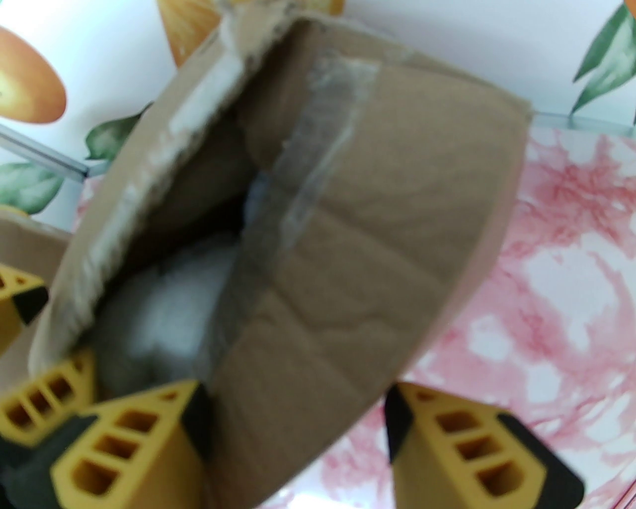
1. What distance separates pixel (x=386, y=231) from the camera?
approx. 6.6 cm
2. Say the depth of pixel (x=126, y=103).
approx. 31.6 cm
3. Please compare pixel (x=219, y=460) and pixel (x=527, y=339) and say which is nearer to the camera.
pixel (x=219, y=460)
4. Distance of pixel (x=513, y=218) from the lens?
approx. 19.1 cm
